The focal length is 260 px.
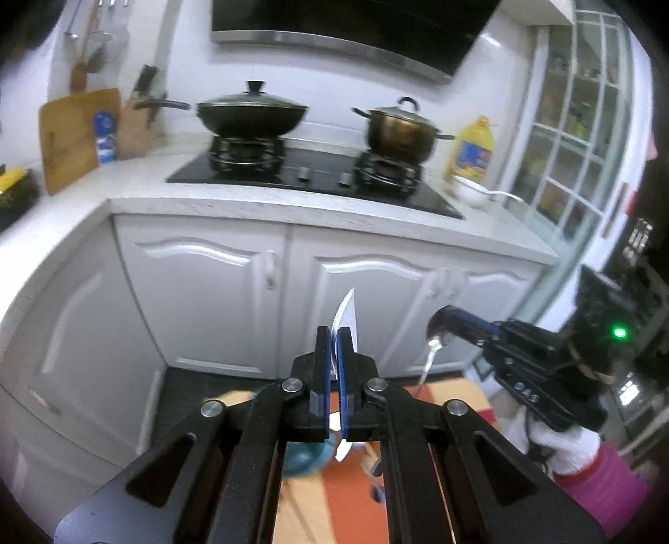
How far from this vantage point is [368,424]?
0.07 m

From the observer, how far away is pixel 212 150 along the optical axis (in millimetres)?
665

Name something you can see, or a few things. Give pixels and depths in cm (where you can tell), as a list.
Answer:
- white rice paddle (349, 311)
- stove (318, 175): 62.6 cm
- metal spoon (434, 347)

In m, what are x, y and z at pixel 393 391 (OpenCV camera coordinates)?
(0.020, 0.037, 0.075)

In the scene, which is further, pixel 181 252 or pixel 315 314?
pixel 315 314

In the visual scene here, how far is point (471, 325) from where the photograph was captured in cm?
19.1

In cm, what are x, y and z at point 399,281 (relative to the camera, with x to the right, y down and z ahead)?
(18.1, 1.9, 66.0)

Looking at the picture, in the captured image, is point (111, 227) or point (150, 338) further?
point (150, 338)

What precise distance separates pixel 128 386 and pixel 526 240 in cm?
131.8

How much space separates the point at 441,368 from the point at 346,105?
118.5cm

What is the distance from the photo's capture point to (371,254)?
60.2cm

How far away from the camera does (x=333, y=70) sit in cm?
75.0

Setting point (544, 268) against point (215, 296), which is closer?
point (215, 296)

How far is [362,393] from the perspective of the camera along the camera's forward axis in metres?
0.08

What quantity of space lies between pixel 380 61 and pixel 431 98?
0.27 meters

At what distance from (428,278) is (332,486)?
55.0 centimetres

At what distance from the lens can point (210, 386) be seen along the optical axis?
0.86 m

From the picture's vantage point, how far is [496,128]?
86.3 centimetres
